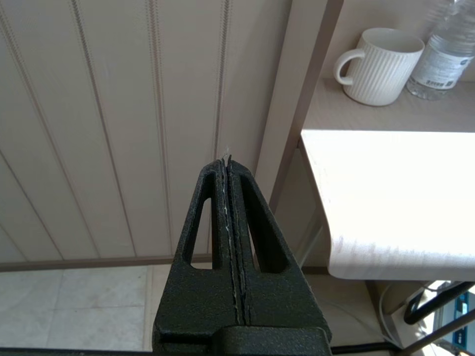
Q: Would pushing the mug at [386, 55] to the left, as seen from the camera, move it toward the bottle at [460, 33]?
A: no
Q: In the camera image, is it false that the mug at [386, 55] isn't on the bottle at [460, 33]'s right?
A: no
